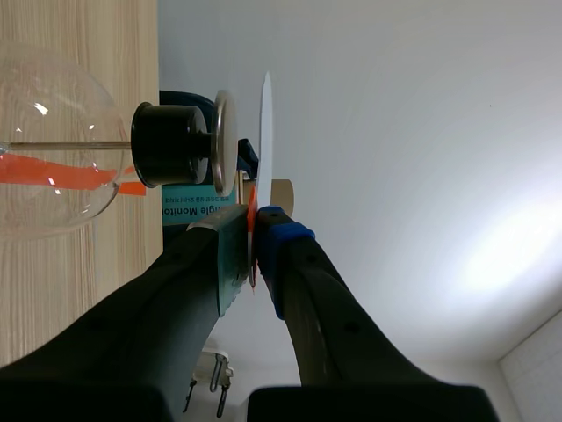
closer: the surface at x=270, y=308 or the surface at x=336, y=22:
The surface at x=336, y=22.
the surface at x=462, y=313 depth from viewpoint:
176.7 centimetres.
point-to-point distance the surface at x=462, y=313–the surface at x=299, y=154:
132.4 centimetres.
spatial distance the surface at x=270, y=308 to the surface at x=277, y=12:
136.5 centimetres.
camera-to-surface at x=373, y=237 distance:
134.9 centimetres.
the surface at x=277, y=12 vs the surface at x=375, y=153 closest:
The surface at x=277, y=12.
